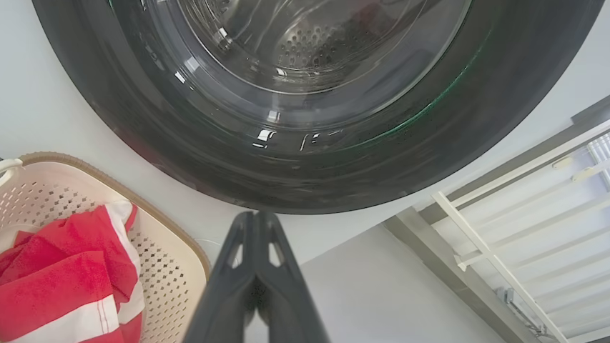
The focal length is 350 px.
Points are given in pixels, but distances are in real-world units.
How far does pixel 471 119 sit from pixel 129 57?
0.35 metres

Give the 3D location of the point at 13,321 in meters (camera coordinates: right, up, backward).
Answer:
(-0.277, -0.144, -0.283)

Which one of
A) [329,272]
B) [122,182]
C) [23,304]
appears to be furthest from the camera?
[329,272]

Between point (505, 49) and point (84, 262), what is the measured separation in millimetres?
473

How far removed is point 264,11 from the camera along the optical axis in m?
0.38

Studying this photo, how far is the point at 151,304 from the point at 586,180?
1.89 meters

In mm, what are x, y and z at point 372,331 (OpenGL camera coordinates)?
(204, -483, -1052)

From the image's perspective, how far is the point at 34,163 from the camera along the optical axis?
0.37 metres

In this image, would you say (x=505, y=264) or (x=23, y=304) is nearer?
(x=23, y=304)

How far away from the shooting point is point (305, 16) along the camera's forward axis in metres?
0.38

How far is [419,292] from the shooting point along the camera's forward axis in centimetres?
151.3

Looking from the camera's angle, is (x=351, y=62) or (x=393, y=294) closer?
(x=351, y=62)

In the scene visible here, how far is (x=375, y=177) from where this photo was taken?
0.41 metres

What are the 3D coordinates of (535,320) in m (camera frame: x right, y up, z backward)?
(1.356, -0.886, -2.162)

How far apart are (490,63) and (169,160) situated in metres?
0.34

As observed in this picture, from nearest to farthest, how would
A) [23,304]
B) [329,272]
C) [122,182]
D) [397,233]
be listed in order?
1. [23,304]
2. [122,182]
3. [329,272]
4. [397,233]

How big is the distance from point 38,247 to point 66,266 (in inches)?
3.49

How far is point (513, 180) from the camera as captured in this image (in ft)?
5.53

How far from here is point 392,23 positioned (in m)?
0.38

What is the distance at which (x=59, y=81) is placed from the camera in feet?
1.25

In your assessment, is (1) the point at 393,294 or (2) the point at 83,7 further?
(1) the point at 393,294

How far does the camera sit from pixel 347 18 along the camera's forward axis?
381mm

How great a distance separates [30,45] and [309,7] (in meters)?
0.32
